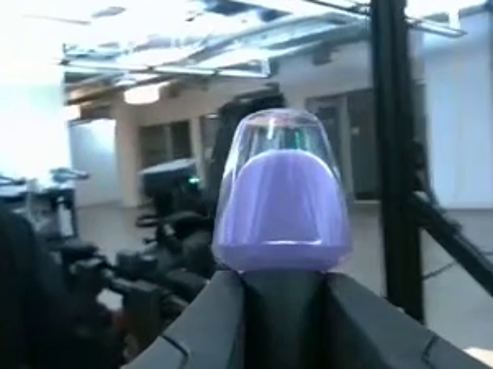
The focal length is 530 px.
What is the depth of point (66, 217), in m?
4.524
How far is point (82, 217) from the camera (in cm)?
454.1
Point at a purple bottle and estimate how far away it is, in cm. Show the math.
Pixel: (282, 223)
Edges: (221, 191), (341, 191)
Apparent size = 341 - 221 = 120 px
Actual size ≈ 2.4 cm
Distance from the camera = focal length × actual size / apparent size = 530 × 2.4 / 120 = 10.6 cm
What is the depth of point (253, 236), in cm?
9.7
